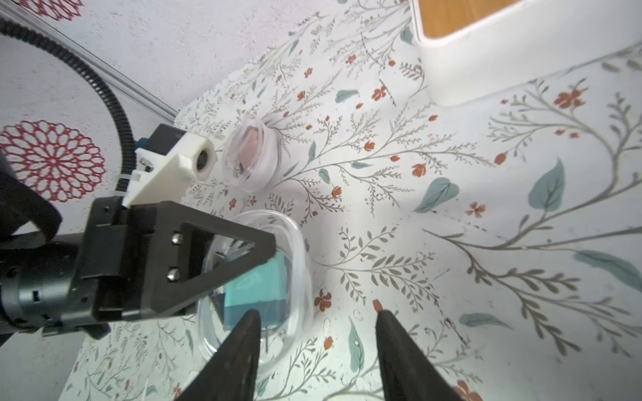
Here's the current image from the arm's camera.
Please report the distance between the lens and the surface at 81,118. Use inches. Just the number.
21.5

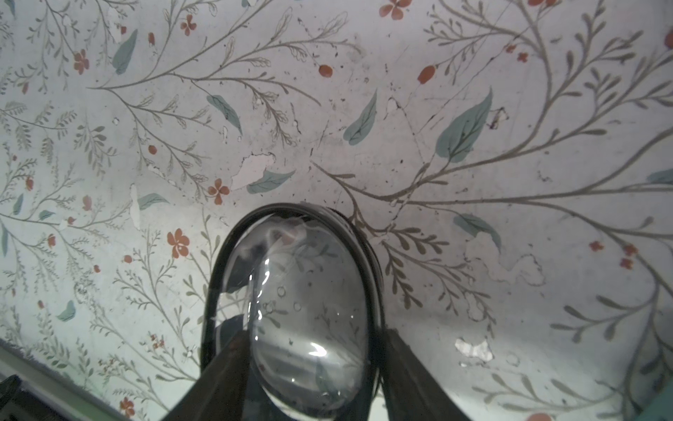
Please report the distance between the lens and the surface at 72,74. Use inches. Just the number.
7.5

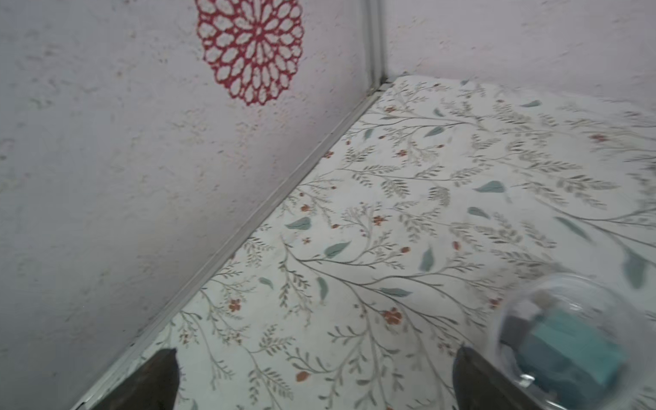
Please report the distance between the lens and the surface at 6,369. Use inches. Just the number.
10.8

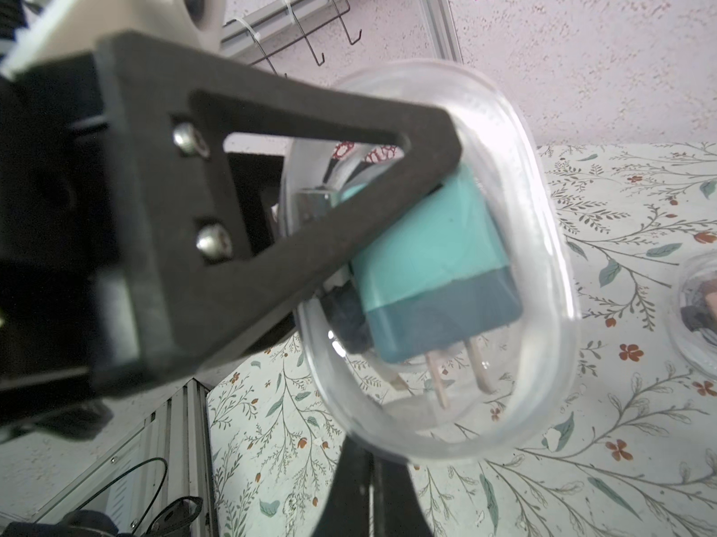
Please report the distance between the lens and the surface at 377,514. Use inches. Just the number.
2.7

